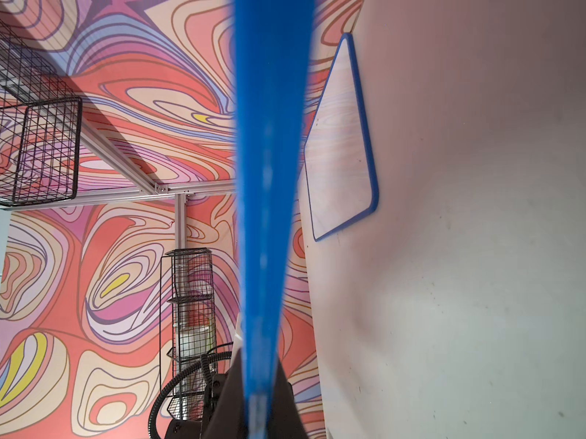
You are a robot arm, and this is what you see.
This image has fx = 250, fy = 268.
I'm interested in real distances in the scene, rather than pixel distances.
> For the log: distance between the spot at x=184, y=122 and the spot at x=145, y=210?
roughly 38.7 cm
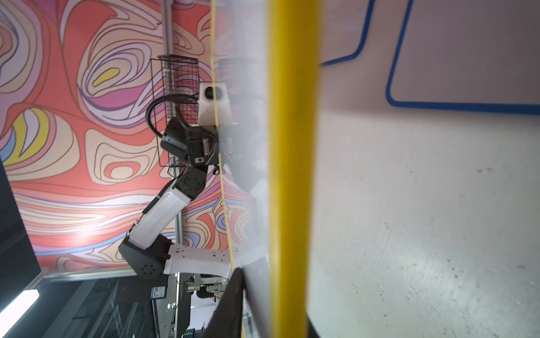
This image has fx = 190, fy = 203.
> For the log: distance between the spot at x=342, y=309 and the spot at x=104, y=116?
roughly 87.1 cm
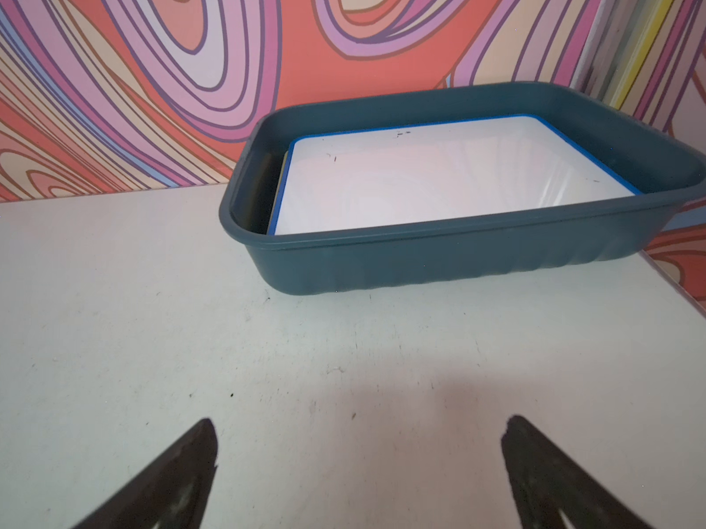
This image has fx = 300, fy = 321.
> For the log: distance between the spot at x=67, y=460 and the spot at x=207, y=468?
roughly 15.9 cm
